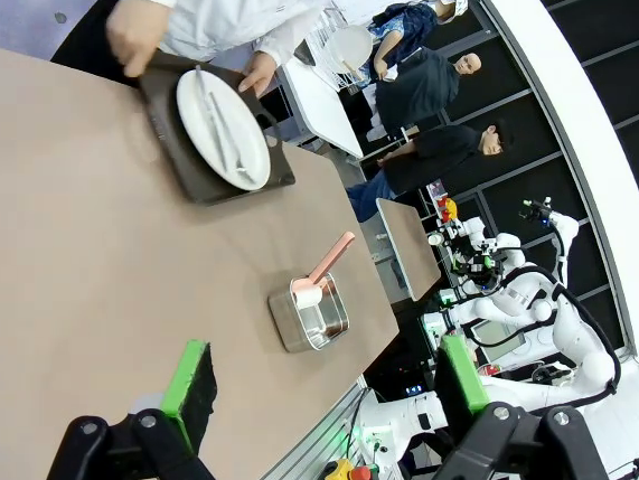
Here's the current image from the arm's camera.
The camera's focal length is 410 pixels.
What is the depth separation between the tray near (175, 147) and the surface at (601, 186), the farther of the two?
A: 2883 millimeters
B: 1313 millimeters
A: 2883 millimeters
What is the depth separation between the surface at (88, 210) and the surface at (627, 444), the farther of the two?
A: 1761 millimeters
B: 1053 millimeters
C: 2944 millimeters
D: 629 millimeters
A: 1761 millimeters
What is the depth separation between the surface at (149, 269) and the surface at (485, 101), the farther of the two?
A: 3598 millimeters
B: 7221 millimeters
A: 3598 millimeters
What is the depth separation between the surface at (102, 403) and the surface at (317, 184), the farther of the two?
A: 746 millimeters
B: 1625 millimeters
A: 746 millimeters
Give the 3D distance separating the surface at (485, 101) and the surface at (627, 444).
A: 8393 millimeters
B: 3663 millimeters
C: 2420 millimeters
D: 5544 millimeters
B: 3663 millimeters
